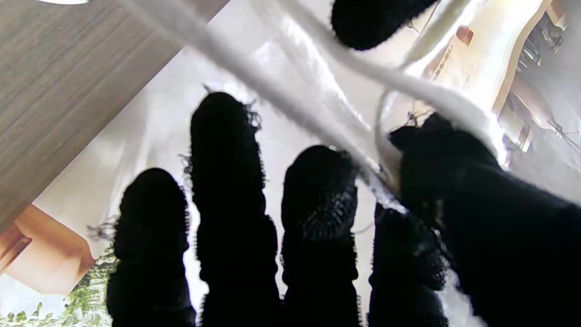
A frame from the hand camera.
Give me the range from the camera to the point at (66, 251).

Looks like 40.2cm.

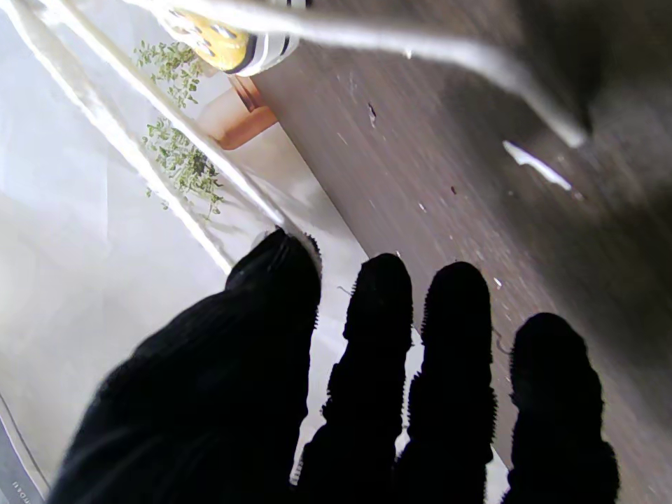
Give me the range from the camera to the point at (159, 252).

Looks like 53.4cm.

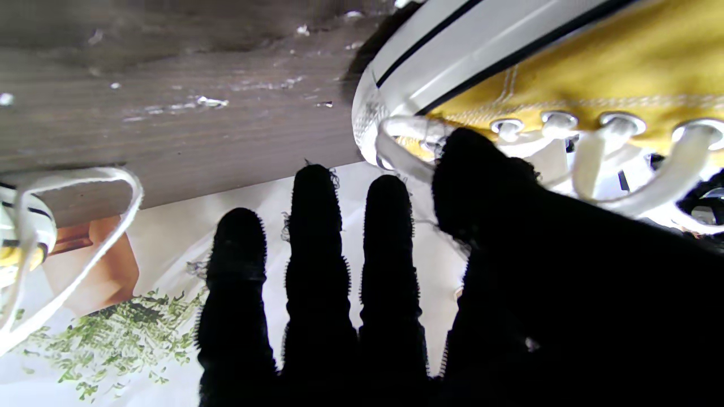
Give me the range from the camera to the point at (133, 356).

Looks like 37.8cm.

